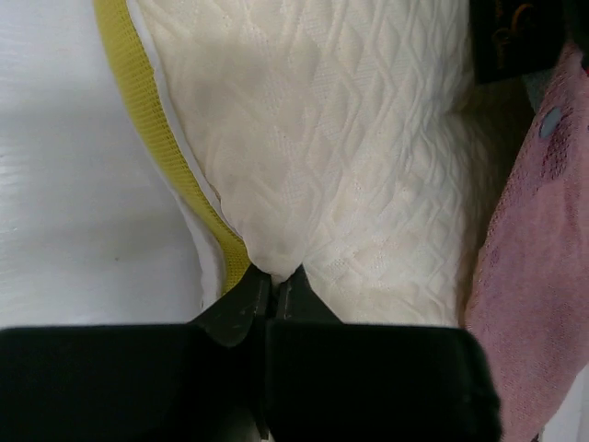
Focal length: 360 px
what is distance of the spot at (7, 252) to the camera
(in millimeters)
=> 147 mm.
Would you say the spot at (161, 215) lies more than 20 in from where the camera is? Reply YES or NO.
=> NO.
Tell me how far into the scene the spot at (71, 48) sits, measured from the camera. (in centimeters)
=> 14.9 cm.
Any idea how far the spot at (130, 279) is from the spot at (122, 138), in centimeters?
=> 6.8 cm.
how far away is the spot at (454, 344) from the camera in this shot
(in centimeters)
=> 3.2 cm.
